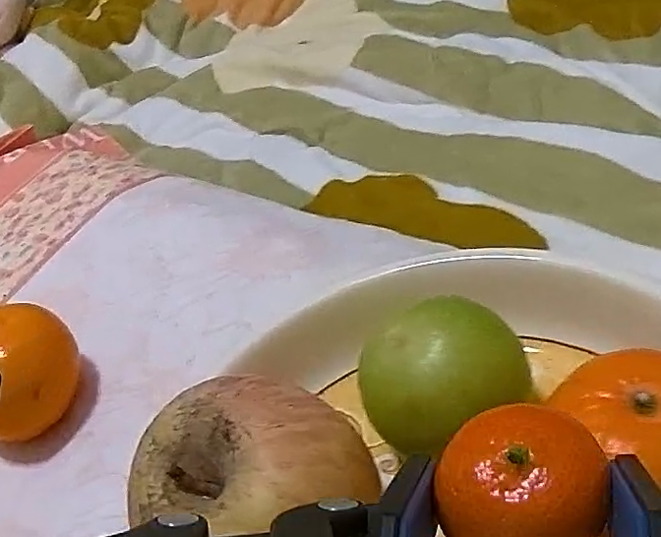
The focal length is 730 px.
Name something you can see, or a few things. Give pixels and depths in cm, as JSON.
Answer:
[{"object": "orange tangerine", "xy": [521, 486], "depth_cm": 11.9}]

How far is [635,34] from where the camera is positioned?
704 millimetres

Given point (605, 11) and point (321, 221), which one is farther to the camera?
point (605, 11)

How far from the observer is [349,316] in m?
0.264

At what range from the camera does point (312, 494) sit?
0.169 metres

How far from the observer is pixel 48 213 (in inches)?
17.92

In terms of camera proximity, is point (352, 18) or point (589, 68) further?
point (352, 18)

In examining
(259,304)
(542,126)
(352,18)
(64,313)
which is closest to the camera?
(259,304)

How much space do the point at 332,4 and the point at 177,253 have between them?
72.5 cm

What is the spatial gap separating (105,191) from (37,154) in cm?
12.0

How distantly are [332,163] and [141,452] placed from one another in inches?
23.24

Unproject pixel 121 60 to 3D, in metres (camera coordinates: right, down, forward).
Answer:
(-0.340, -0.321, 1.095)

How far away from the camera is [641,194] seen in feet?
1.814

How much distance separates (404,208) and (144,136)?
1.486 ft

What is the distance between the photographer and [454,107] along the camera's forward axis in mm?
745

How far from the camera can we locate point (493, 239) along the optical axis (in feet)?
1.901

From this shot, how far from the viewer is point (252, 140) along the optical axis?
0.845 meters

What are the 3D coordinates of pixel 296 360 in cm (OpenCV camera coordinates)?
(-1.3, 3.2, 26.2)
